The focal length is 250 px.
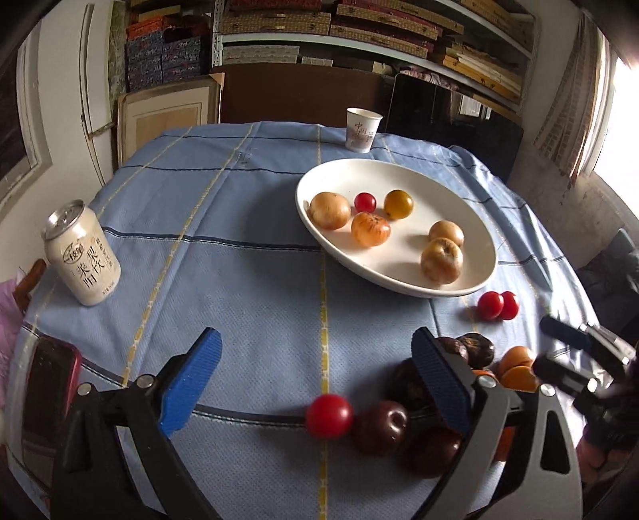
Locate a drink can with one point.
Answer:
(82,259)

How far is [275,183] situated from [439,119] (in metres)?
1.19

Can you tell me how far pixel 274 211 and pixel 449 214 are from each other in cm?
24.9

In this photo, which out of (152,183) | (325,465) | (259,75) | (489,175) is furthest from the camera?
(259,75)

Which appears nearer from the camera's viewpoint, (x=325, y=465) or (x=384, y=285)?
(x=325, y=465)

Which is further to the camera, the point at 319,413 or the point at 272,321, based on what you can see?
the point at 272,321

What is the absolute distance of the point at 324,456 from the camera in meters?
0.12

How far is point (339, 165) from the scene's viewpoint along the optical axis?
0.33m

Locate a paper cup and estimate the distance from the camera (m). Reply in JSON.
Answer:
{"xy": [362, 129], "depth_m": 0.421}

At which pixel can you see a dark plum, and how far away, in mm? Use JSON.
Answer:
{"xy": [380, 428], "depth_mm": 115}

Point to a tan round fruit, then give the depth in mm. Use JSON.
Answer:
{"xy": [329, 210], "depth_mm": 245}

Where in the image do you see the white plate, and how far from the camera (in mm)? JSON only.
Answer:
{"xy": [479, 255], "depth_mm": 254}

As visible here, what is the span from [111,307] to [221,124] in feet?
1.70

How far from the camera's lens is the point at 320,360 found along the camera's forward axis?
0.571ft

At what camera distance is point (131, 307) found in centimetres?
17.6

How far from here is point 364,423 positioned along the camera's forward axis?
0.395 feet

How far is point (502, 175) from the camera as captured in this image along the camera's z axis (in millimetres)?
1194

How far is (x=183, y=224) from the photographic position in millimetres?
256

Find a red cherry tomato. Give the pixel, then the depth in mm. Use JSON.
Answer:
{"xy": [329, 416], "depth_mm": 125}

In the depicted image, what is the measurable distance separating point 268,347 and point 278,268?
3.13 inches

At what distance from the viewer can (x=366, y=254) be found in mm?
244

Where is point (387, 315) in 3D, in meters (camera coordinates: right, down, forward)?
(0.063, 0.045, 0.208)

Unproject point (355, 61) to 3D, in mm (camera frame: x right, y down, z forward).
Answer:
(209, -1073, 969)
